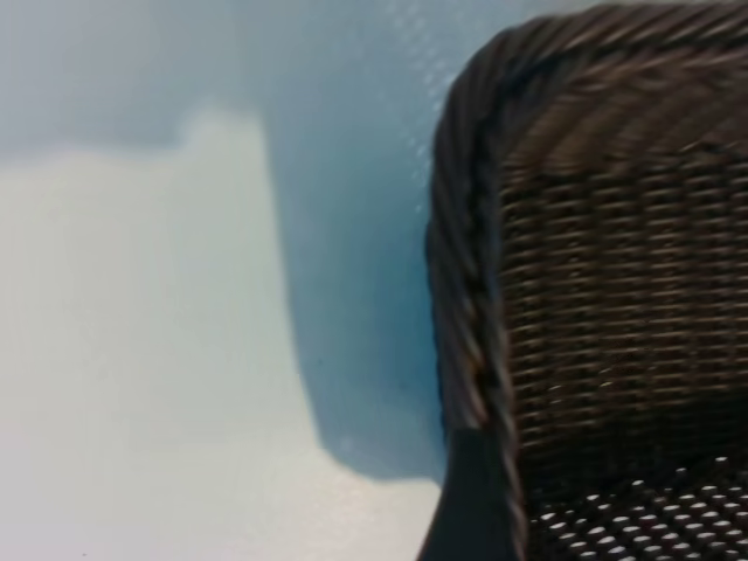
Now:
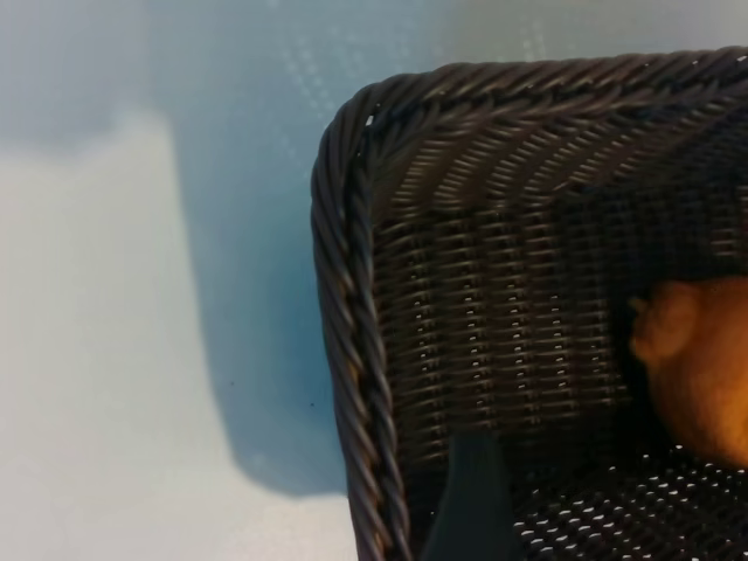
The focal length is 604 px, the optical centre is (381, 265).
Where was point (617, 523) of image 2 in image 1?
[732, 521]
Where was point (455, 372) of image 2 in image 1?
[558, 353]
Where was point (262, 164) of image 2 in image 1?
[354, 122]
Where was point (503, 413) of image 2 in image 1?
[608, 398]
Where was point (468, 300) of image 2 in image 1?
[575, 275]
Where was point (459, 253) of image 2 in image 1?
[568, 222]
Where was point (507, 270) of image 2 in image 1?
[621, 242]
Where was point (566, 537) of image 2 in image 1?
[675, 534]
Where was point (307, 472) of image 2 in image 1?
[398, 456]
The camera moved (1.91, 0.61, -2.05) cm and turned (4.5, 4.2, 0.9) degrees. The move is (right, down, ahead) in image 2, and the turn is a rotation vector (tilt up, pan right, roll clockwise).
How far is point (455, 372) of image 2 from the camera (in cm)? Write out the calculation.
Same point in image 1: (558, 353)
Lens distortion: small
Without the rotation = (558, 353) rotated by (-4.5, -4.2, -0.9) degrees = (515, 398)
Parallax in x = 515 - 455 = 60 px
Pixels from centre = 515 - 381 = 134 px
Depth = (focal length * move right - pixels from centre * move ahead) / parallax = (604 * 1.91 - 134 * (-2.05)) / 60 = (1153.64 - (-274.7)) / 60 = 1428.34 / 60 = 23.8 cm
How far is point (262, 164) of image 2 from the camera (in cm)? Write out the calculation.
Same point in image 1: (354, 122)
Lens distortion: small
Without the rotation = (354, 122) rotated by (-4.5, -4.2, -0.9) degrees = (308, 171)
Parallax in x = 308 - 262 = 46 px
Pixels from centre = 308 - 381 = -73 px
Depth = (focal length * move right - pixels from centre * move ahead) / parallax = (604 * 1.91 - (-73) * (-2.05)) / 46 = (1153.64 - 149.65) / 46 = 1003.99 / 46 = 21.8 cm
